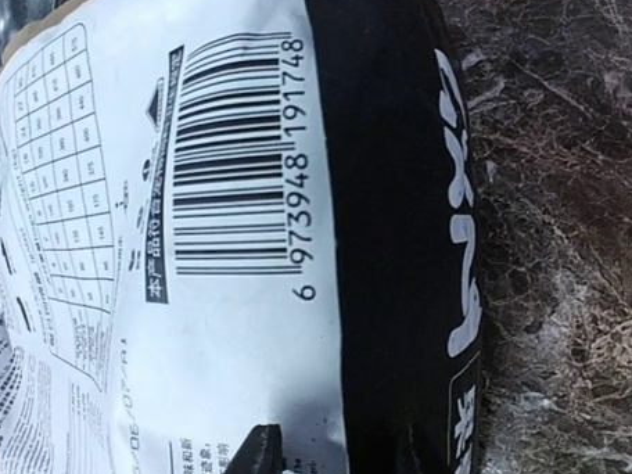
Determine the distance from the spot at pixel [129, 456] to the spot at pixel [15, 97]. Answer in metres. Leave out the unit.
0.135
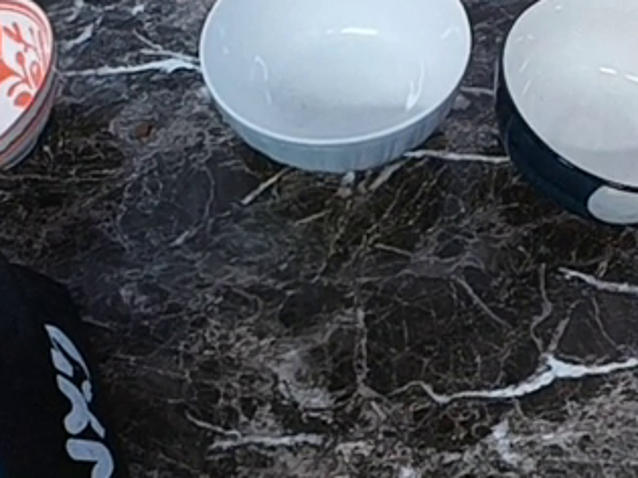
Determine the distance from the spot at pixel [537, 341] to the spot at pixel [483, 47]. Answer in metres. Leave out the unit.
0.166
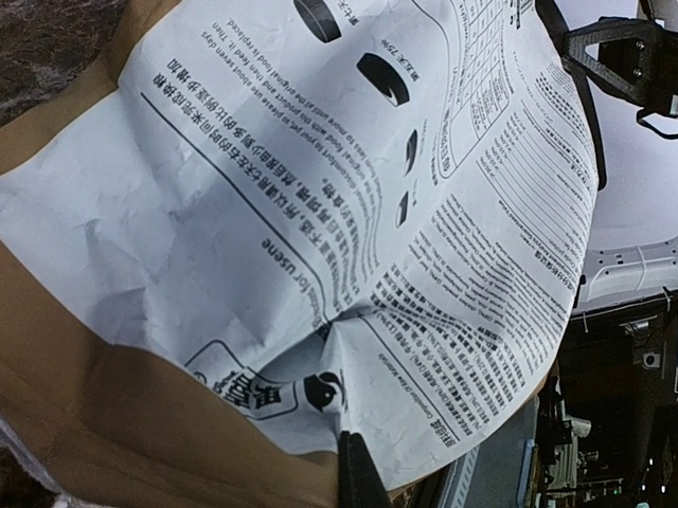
Determine the distance from the spot at pixel [257, 284] to the spot at pixel [429, 73]. Answer in metres. Leave out the unit.
0.096
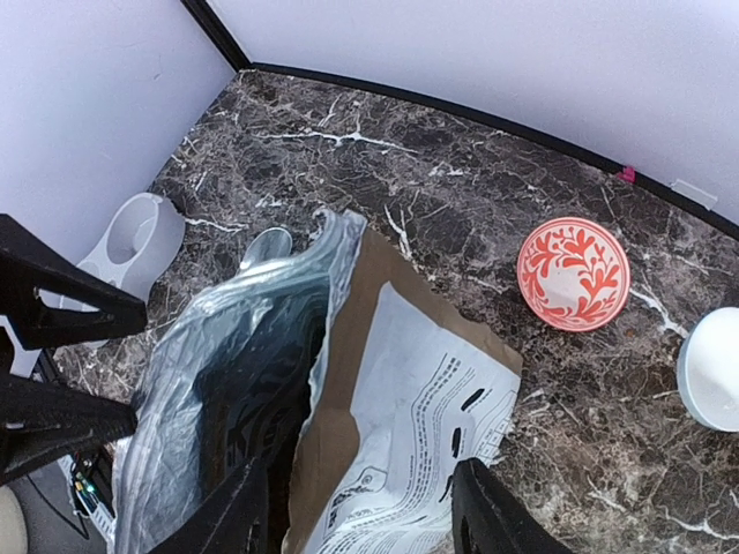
Determine the distance from the spot at pixel [106, 390] to the spot at pixel [476, 509]. Answer in metres. Leave out the unit.
0.651
